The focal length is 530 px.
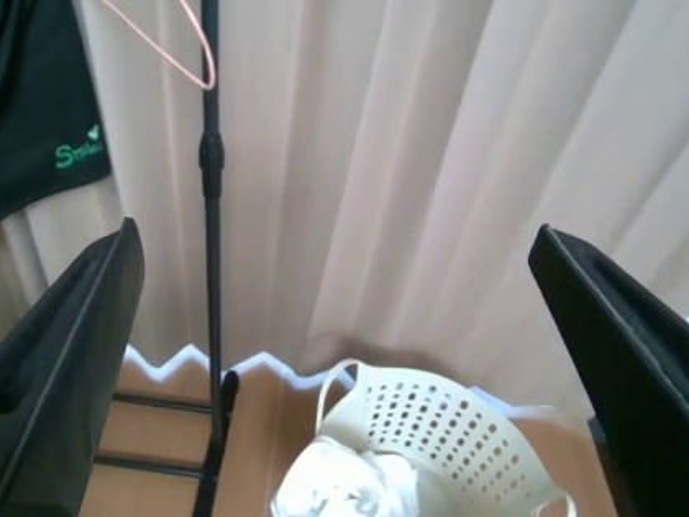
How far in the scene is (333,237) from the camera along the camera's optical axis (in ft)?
3.52

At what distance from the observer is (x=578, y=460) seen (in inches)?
57.05

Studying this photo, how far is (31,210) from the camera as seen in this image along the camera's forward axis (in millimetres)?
1001

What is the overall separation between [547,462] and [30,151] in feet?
4.62

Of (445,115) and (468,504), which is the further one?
(468,504)

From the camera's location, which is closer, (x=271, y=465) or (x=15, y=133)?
(x=15, y=133)

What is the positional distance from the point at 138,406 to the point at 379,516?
732mm

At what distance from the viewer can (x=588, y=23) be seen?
31.09 inches

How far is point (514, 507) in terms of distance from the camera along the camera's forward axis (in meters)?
1.06

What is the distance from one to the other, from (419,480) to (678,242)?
0.77m

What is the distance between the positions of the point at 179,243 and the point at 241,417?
49.3 cm

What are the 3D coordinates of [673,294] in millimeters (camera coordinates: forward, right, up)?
(1185, 702, -78)

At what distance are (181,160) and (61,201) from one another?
26.3cm

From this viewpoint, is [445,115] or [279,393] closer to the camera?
[445,115]

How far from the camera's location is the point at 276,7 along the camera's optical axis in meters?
0.80

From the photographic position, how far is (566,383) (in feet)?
4.72

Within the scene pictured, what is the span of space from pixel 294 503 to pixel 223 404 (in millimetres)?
502

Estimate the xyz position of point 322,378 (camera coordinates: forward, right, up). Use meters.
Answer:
(1.466, -0.064, -0.333)

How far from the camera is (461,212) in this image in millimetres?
1039

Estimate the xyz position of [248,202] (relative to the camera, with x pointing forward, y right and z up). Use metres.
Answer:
(1.063, -0.196, 0.112)

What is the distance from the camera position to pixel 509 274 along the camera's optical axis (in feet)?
3.81
